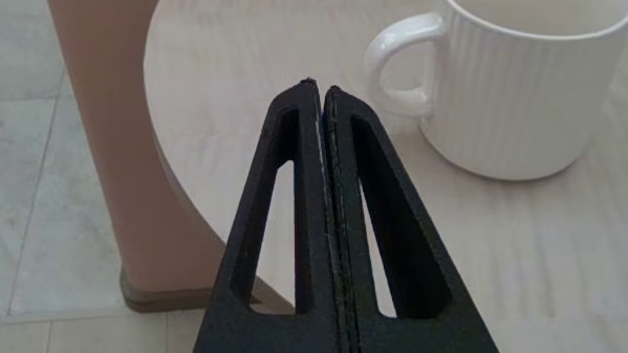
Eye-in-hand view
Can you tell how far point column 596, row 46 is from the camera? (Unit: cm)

approx. 29.6 cm

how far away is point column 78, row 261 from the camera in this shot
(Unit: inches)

approx. 44.2 in

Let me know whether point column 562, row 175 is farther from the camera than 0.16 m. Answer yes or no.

yes

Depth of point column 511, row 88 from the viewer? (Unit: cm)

approx. 31.1 cm

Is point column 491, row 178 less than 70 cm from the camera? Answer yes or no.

yes

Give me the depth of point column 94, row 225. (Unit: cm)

approx. 117.5 cm

